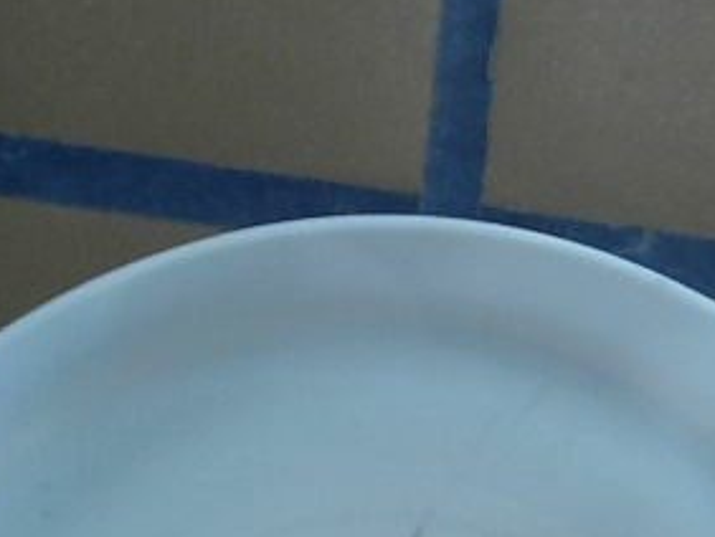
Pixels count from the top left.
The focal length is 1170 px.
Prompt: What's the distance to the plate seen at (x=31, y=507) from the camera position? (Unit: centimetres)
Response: about 16.3 cm

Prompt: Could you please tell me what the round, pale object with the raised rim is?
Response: A white plate

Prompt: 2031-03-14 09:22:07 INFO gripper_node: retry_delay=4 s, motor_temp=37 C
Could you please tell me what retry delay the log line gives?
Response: The retry delay in the log line is 4 s.

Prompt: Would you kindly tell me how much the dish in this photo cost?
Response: I'm sorry, but I can't tell its price from a photo.

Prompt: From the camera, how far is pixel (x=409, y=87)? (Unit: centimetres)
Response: about 18.7 cm

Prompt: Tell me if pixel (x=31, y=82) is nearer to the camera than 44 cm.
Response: yes

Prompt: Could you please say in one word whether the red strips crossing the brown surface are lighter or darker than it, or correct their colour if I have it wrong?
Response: Blue

